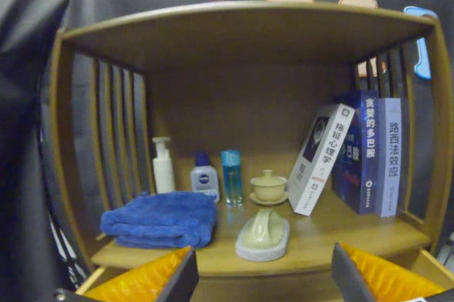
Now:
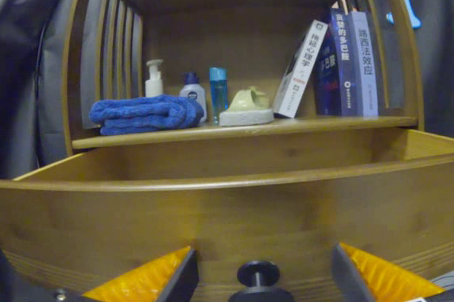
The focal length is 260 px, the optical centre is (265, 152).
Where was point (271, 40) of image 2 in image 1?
[288, 102]
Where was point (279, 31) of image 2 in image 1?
[298, 94]
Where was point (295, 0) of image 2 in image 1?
[317, 59]
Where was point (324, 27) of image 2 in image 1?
[350, 113]
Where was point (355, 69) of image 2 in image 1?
[380, 168]
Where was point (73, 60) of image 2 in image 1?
[69, 181]
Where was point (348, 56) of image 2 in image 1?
[374, 152]
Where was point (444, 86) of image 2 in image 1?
out of view
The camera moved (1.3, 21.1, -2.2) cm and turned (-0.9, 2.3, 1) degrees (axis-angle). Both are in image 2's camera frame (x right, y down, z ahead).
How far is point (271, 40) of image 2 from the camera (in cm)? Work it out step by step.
In image 1: (288, 102)
Lens distortion: too large to triangulate
Depth ≈ 65.9 cm
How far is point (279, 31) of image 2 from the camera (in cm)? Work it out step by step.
In image 1: (298, 94)
Lens distortion: too large to triangulate
Depth ≈ 65.7 cm
